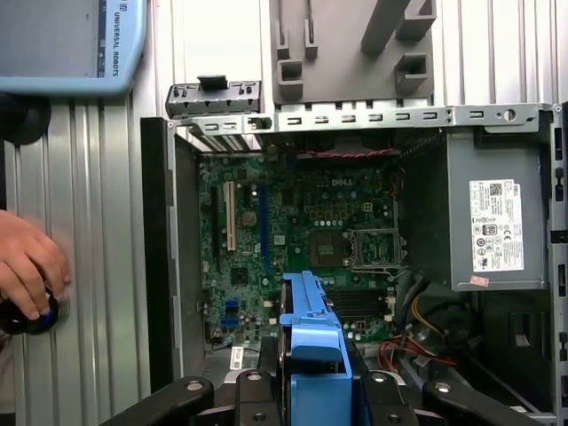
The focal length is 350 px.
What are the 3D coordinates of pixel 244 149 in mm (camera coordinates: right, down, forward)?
(-48, -83, 426)

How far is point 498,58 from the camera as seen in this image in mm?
447

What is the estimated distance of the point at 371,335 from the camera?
43.9 centimetres

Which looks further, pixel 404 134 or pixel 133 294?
pixel 133 294

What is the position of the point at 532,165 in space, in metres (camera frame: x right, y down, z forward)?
(0.209, -0.044, 0.293)

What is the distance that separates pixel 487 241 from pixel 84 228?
1.547 ft

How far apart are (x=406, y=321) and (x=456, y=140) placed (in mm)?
235

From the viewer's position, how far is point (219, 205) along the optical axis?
44.1 cm

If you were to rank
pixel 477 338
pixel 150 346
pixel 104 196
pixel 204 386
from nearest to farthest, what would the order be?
pixel 204 386
pixel 150 346
pixel 477 338
pixel 104 196

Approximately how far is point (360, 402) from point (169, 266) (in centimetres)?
22.3

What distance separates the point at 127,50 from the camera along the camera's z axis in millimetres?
430

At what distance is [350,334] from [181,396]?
36.7 centimetres

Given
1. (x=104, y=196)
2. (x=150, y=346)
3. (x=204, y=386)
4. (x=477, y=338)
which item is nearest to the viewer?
(x=204, y=386)

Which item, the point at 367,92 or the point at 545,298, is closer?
the point at 545,298

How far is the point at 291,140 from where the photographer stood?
12.39 inches

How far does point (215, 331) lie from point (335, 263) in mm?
174

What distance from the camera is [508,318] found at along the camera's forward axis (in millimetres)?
302

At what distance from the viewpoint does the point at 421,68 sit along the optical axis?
1.371ft

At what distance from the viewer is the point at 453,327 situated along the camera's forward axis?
442 mm

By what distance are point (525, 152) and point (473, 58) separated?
220 millimetres

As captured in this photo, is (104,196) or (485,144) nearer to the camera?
(485,144)

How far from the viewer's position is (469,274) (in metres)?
0.296

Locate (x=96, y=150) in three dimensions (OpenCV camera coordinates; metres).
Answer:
(-0.250, -0.090, 0.464)
